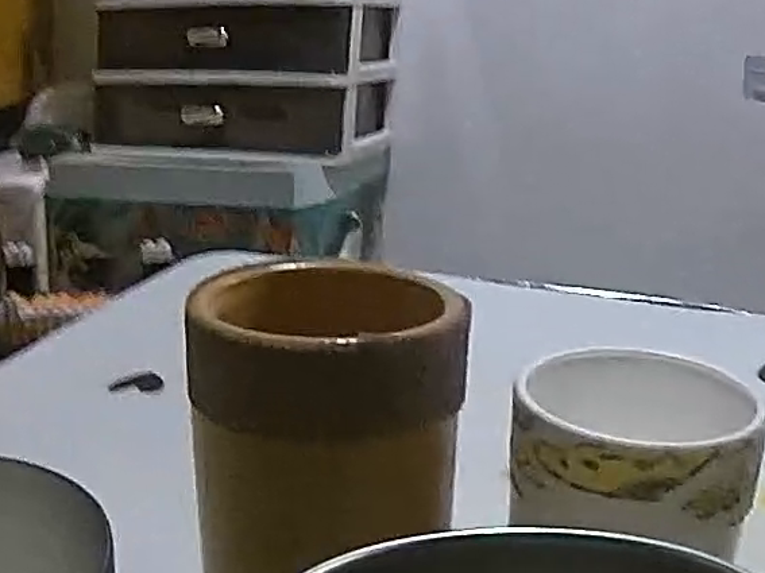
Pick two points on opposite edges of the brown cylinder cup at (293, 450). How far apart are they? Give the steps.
Actual size: about 6.6 cm
Edge pixels: (195, 458), (454, 438)
Size in the image = sqrt((454 - 195)^2 + (458 - 438)^2) = 260 px
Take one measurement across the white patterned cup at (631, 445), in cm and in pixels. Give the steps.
Actual size: about 6.1 cm
Edge pixels: (512, 427), (760, 465)
Size in the image = sqrt((760 - 512)^2 + (465 - 427)^2) = 251 px
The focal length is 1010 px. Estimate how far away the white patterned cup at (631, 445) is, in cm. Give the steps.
Depth = focal length * actual size / size in the image = 1010 * 6.1 / 251 = 24.5 cm
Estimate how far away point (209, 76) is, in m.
1.049
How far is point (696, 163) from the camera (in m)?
1.218
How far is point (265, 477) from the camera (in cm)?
23.4
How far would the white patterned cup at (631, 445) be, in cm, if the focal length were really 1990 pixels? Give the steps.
Depth = focal length * actual size / size in the image = 1990 * 6.1 / 251 = 48.4 cm
